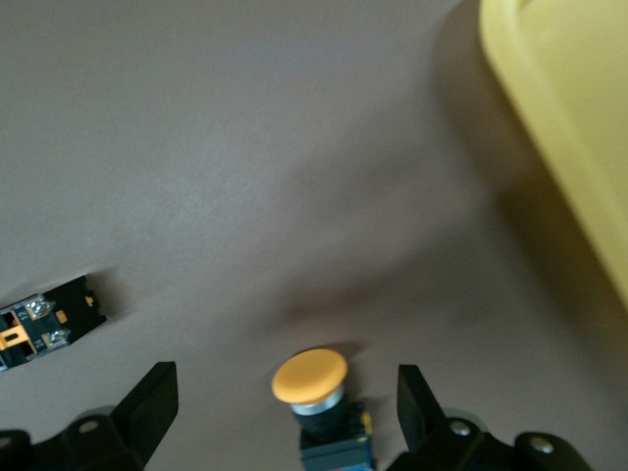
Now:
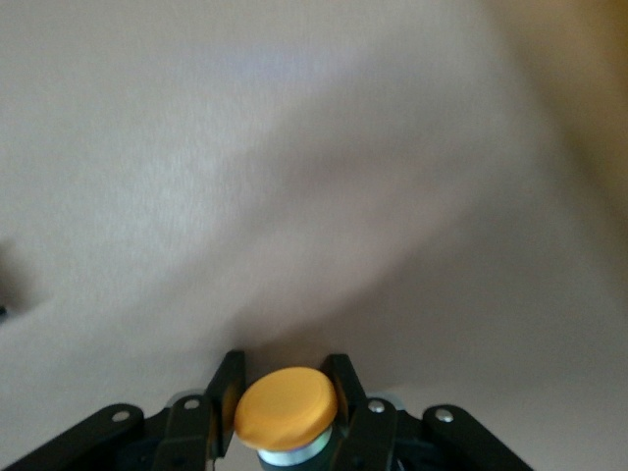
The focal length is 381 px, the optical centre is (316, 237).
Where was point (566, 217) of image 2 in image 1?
[512, 269]
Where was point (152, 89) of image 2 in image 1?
[221, 167]
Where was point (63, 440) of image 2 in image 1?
on the gripper
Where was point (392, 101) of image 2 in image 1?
[390, 183]
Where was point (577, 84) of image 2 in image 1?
[520, 178]
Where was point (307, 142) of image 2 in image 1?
[328, 209]
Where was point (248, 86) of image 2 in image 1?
[288, 168]
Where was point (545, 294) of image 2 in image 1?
[496, 323]
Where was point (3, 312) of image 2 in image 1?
[104, 320]
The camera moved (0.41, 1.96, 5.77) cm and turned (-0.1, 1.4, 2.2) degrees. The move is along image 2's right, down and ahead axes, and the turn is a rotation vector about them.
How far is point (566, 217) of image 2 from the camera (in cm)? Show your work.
In image 1: (512, 269)
Lens distortion: small
Corrected for the turn = (512, 269) rotated by (0.1, -1.4, -2.2) degrees = (501, 261)
Parallax in x = 501 - 566 = -65 px
Pixels from centre = 501 - 316 = 185 px
Depth = (focal length * move right - pixels from centre * move ahead) / parallax = (381 * 0.41 - 185 * 5.77) / (-65) = (156.21 - 1067.45) / (-65) = -911.24 / (-65) = 14.0 cm
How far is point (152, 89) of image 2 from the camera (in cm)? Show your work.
In image 1: (221, 167)
Lens distortion: small
Corrected for the turn = (221, 167) rotated by (0.1, -1.4, -2.2) degrees = (208, 170)
Parallax in y = 170 - 89 = 81 px
Pixels from centre = 170 - 237 = -67 px
Depth = (focal length * move down - pixels from centre * move ahead) / parallax = (381 * 1.96 - (-67) * 5.77) / 81 = (746.76 - (-386.59)) / 81 = 1133.35 / 81 = 14.0 cm
